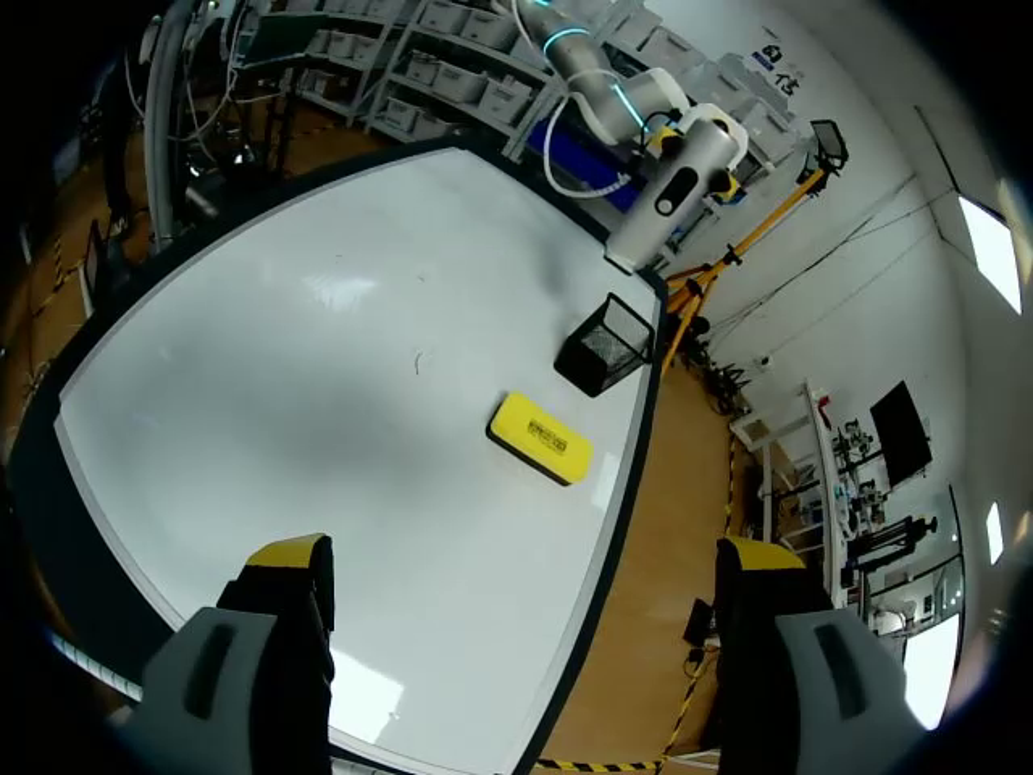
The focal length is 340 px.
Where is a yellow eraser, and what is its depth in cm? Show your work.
Pixel: (525, 428)
Edge pixels: (497, 410), (586, 471)
Apparent size = √((586 - 497)² + (471 - 410)²) = 108 px
Physical size ≈ 11.1 cm
Depth = focal length · physical size / apparent size = 340 · 11.1 / 108 = 34.9 cm
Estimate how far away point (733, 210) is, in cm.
171.0
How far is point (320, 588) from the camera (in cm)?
6.5
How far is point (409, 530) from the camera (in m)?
0.254
